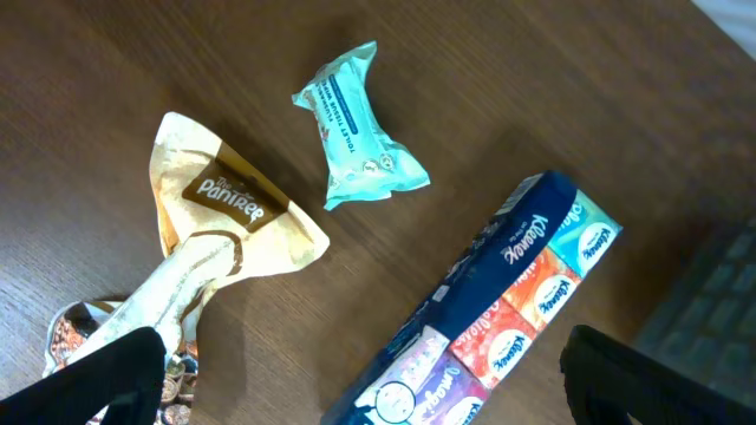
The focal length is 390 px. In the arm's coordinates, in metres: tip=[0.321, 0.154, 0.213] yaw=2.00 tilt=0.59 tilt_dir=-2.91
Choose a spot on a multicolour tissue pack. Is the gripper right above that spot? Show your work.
Multicolour tissue pack: pixel (461, 342)
Spot straight below the gripper: (340, 286)
Gap right in the picture ≈ 0.082 m
Gap up in the picture ≈ -0.035 m
Picture right, in the arm's axes = (cos(yaw), sin(yaw)) = (cos(2.00), sin(2.00)) = (-0.416, 0.909)
Picture up, in the arm's axes = (-sin(yaw), cos(yaw)) = (-0.909, -0.416)
Move = gap right · picture right + gap up · picture up = 0.082 · (-0.416, 0.909) + (-0.035) · (-0.909, -0.416) = (-0.002, 0.089) m
New position = tip + move = (0.321, 0.154) + (-0.002, 0.089) = (0.319, 0.243) m
Length of the move = √((-0.002)² + 0.089²) = 0.089 m
Lined up (within 0.02 m)? 0.089 ≥ 0.02, so no
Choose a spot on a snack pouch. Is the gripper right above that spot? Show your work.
Snack pouch: pixel (240, 235)
Spot straight below the gripper: (340, 286)
Gap right in the picture ≈ -0.074 m
Gap up in the picture ≈ 0.037 m
Picture right, in the arm's axes = (cos(yaw), sin(yaw)) = (cos(2.00), sin(2.00)) = (-0.416, 0.909)
Picture up, in the arm's axes = (-sin(yaw), cos(yaw)) = (-0.909, -0.416)
Move = gap right · picture right + gap up · picture up = -0.074 · (-0.416, 0.909) + 0.037 · (-0.909, -0.416) = (-0.003, -0.083) m
New position = tip + move = (0.321, 0.154) + (-0.003, -0.083) = (0.318, 0.071) m
Length of the move = √((-0.003)² + (-0.083)²) = 0.083 m
Lined up (within 0.02 m)? 0.083 ≥ 0.02, so no
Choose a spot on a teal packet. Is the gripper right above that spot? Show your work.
Teal packet: pixel (373, 167)
Spot straight below the gripper: (340, 286)
Gap right in the picture ≈ 0.020 m
Gap up in the picture ≈ 0.090 m
Picture right, in the arm's axes = (cos(yaw), sin(yaw)) = (cos(2.00), sin(2.00)) = (-0.416, 0.909)
Picture up, in the arm's axes = (-sin(yaw), cos(yaw)) = (-0.909, -0.416)
Move = gap right · picture right + gap up · picture up = 0.020 · (-0.416, 0.909) + 0.090 · (-0.909, -0.416) = (-0.090, -0.019) m
New position = tip + move = (0.321, 0.154) + (-0.090, -0.019) = (0.231, 0.135) m
Length of the move = √((-0.090)² + (-0.019)²) = 0.092 m
Lined up (within 0.02 m)? 0.092 ≥ 0.02, so no
